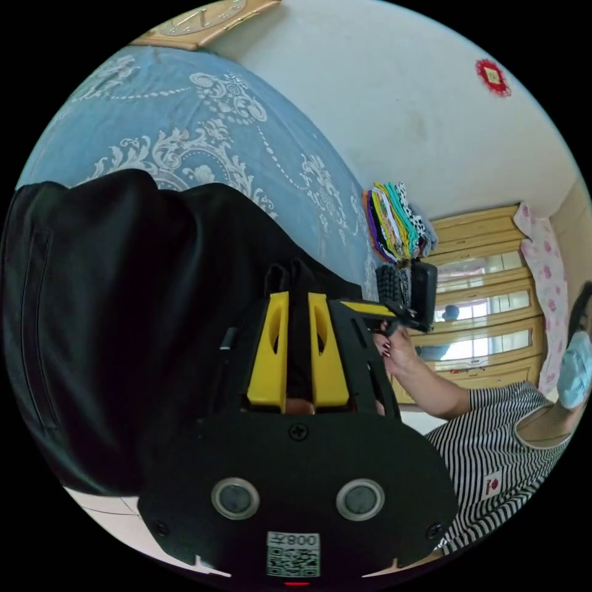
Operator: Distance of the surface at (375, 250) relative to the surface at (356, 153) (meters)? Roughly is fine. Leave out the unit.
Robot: 0.66
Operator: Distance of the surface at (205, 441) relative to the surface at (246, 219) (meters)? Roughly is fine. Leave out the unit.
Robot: 0.27
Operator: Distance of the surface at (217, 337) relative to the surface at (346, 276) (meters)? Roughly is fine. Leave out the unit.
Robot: 0.51
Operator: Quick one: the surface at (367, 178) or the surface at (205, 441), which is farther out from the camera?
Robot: surface at (367, 178)
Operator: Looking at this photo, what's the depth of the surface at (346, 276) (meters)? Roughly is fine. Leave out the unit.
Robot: 0.61
